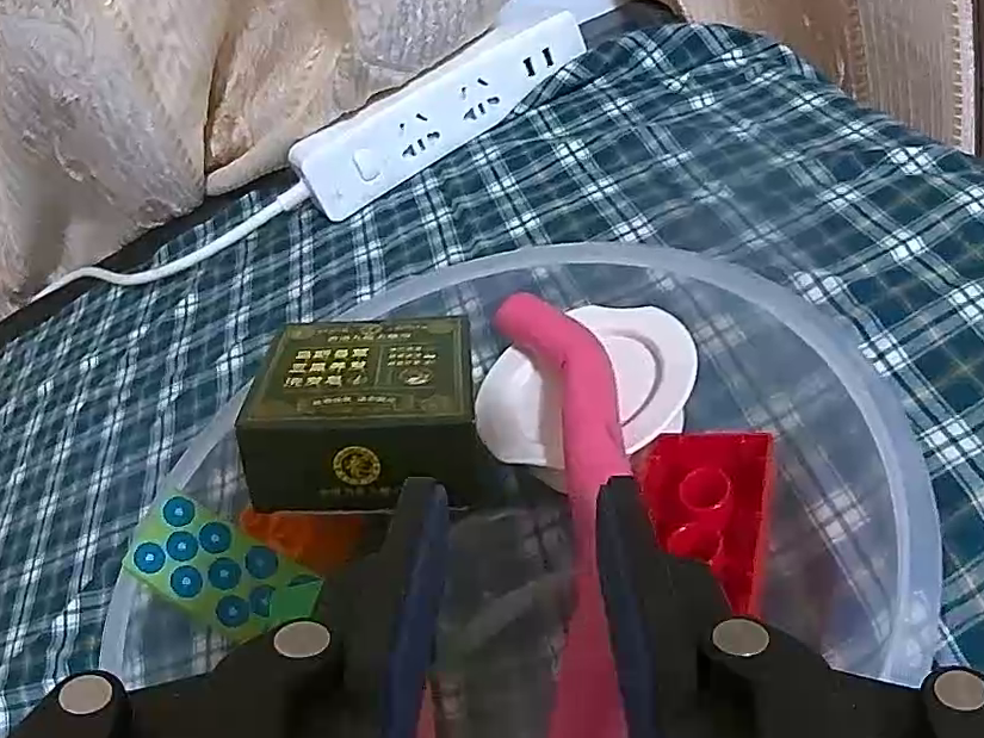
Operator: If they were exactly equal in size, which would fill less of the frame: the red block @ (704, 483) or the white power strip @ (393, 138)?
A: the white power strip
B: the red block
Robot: A
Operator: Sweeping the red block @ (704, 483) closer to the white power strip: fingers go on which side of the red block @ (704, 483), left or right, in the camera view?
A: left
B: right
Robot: B
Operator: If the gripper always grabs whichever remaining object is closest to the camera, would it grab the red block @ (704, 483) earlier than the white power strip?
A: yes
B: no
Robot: A
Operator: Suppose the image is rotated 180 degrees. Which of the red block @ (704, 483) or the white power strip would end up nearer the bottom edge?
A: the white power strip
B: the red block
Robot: A
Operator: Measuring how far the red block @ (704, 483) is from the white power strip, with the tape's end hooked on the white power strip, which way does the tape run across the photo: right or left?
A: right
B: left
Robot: A
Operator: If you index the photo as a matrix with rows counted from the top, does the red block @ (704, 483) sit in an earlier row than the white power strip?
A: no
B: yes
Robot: A
